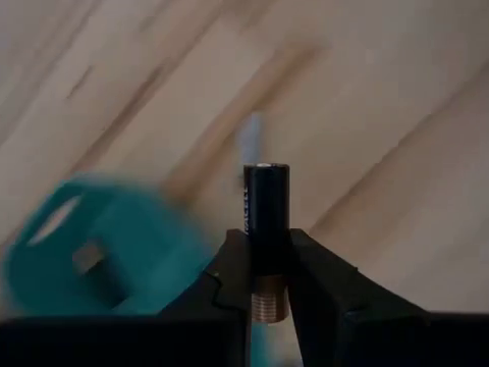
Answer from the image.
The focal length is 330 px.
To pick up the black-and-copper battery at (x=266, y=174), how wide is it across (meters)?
0.011 m

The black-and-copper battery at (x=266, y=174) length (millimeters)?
47 mm

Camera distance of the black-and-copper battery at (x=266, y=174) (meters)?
0.093 m

